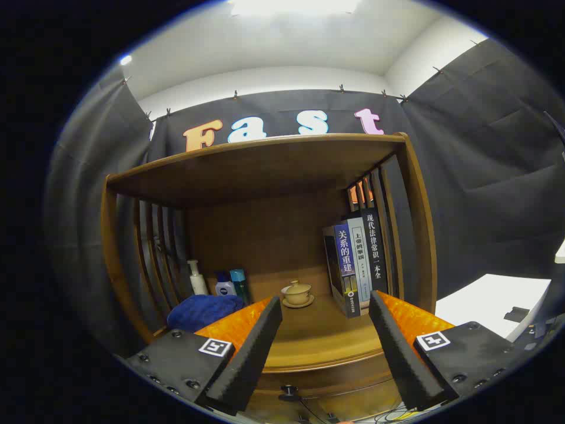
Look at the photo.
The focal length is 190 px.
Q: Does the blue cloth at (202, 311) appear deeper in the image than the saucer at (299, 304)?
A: No.
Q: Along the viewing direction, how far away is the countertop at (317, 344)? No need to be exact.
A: ~27 centimeters.
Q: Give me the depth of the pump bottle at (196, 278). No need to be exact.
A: ~52 centimeters.
